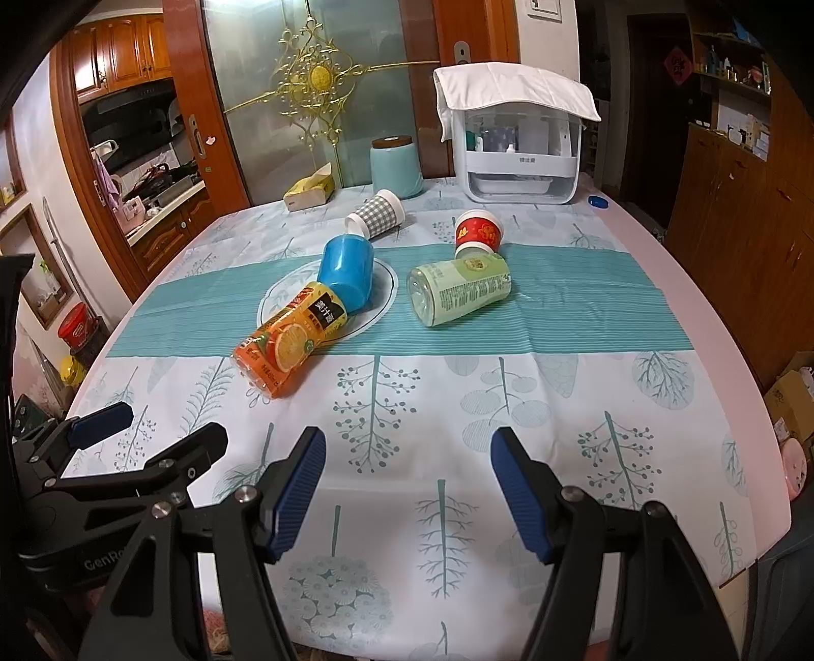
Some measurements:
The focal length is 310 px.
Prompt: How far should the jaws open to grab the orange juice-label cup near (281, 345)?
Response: 5.5 centimetres

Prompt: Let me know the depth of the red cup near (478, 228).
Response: 37.9 centimetres

